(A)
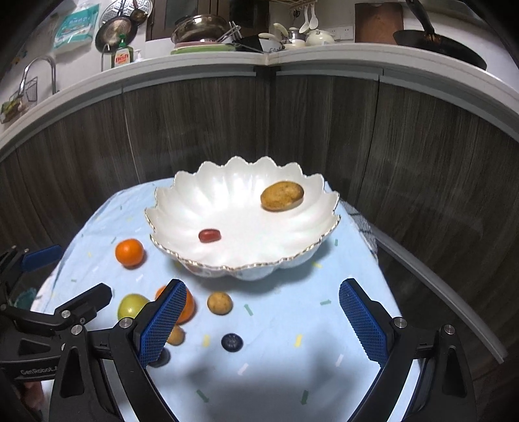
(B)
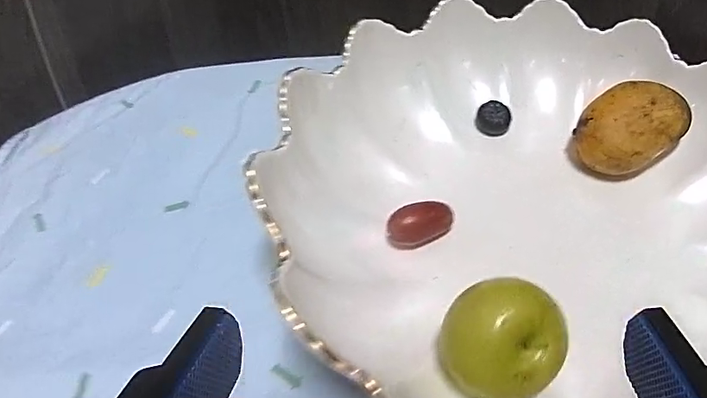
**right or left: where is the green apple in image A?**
left

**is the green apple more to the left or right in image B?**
right

